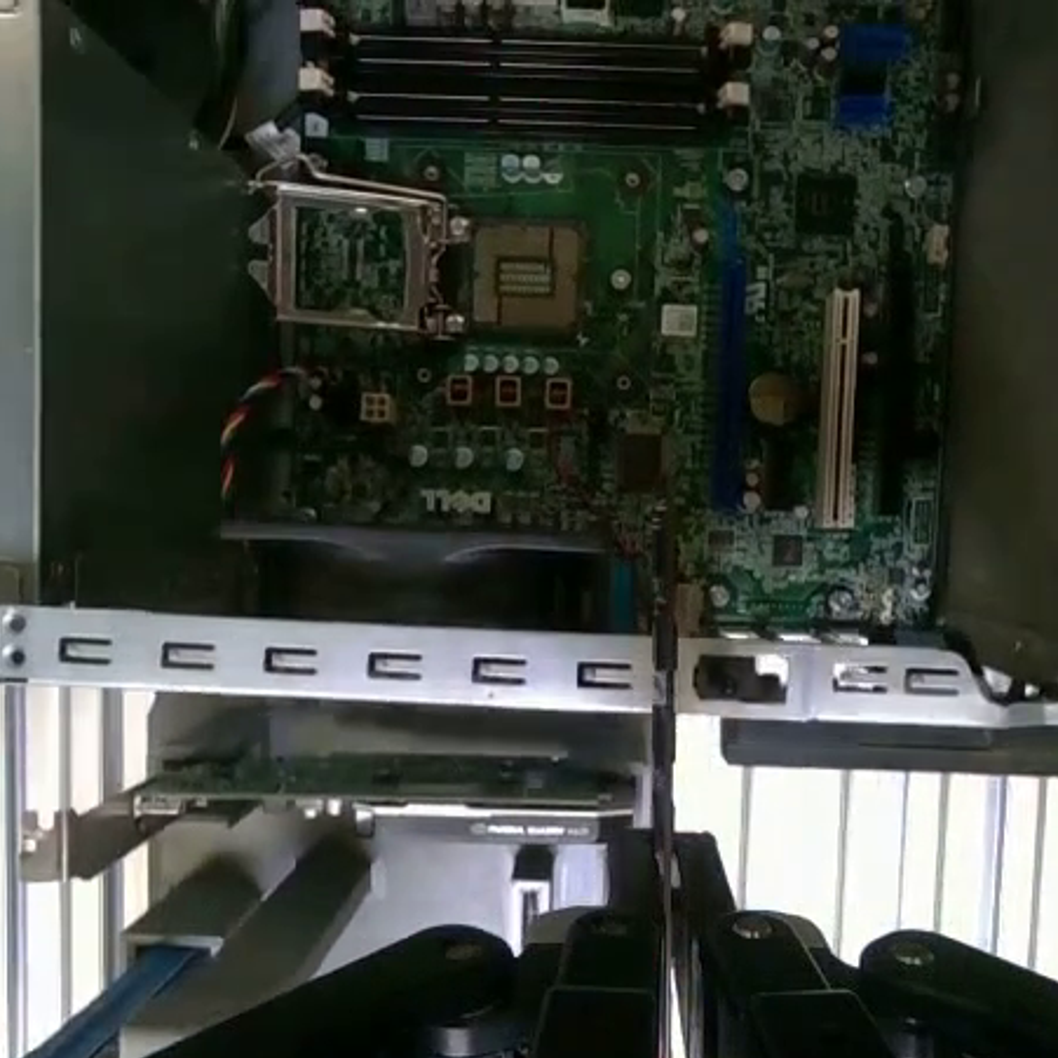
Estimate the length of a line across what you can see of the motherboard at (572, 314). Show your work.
Physical size ≈ 24.2 cm
Opposite edges: (279, 312), (945, 318)
Size in the image = √((945 − 279)² + (318 − 312)²) = 666 px
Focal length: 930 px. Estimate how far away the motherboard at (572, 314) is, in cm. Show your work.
Depth = focal length × physical size ÷ size in the image = 930 × 24.2 ÷ 666 = 33.8 cm
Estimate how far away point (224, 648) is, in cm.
19.5
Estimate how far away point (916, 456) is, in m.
0.344
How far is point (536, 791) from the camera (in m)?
0.306
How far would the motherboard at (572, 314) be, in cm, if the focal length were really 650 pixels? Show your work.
Depth = focal length × physical size ÷ size in the image = 650 × 24.2 ÷ 666 = 23.6 cm
